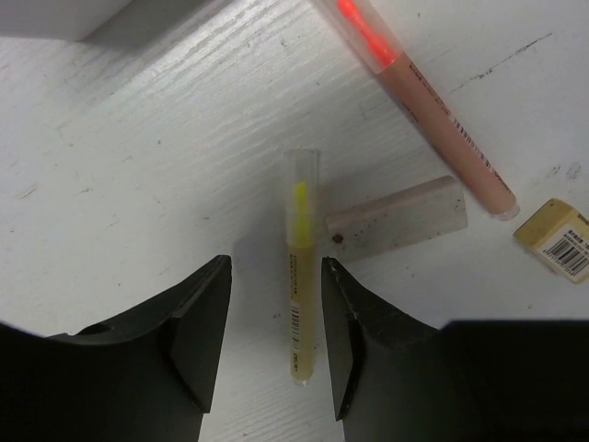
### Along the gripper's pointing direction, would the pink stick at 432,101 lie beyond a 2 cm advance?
yes

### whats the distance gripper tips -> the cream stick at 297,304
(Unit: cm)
2.4 cm

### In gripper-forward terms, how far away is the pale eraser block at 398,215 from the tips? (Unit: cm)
1.2 cm

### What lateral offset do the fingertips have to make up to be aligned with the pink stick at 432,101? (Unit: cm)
right 5.7 cm

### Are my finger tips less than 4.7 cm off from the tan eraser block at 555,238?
no

